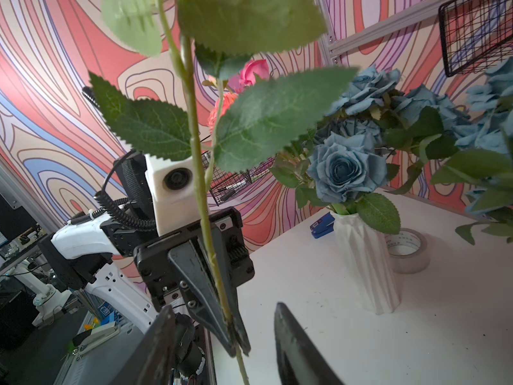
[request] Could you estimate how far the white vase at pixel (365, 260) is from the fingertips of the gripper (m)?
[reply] 0.411
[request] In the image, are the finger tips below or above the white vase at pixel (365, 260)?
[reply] below
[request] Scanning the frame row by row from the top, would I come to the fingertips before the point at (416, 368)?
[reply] yes
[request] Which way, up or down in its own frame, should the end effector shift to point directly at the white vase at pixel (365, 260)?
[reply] down
